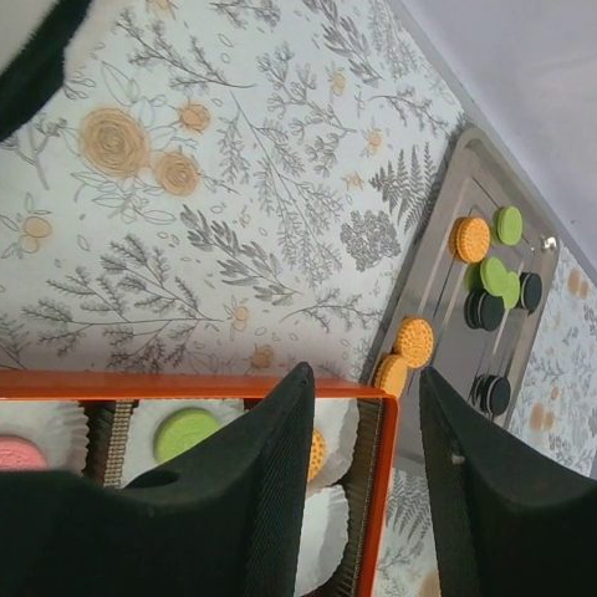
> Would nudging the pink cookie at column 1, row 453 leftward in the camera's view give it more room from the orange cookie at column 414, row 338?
yes
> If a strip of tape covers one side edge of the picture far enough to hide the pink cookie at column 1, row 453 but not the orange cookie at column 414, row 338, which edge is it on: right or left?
left
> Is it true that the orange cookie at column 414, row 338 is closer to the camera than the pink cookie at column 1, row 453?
no
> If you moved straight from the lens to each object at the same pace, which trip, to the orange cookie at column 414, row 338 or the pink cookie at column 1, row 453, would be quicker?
the pink cookie
